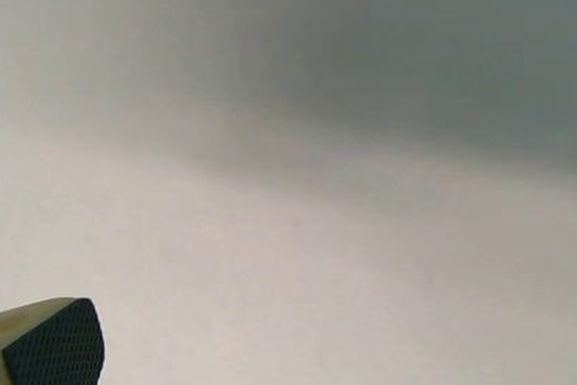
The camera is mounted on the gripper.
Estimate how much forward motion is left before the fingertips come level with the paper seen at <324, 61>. 2.8 inches.
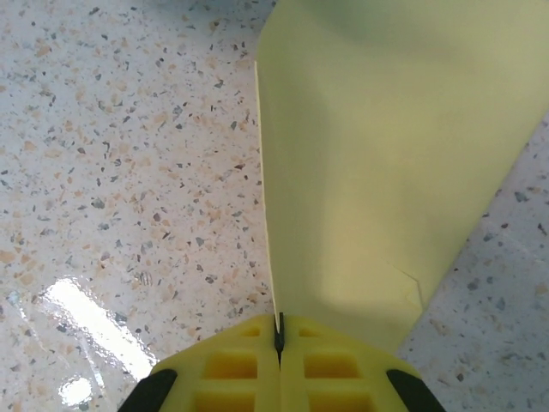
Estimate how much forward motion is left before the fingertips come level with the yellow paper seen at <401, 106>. 1.9 inches.
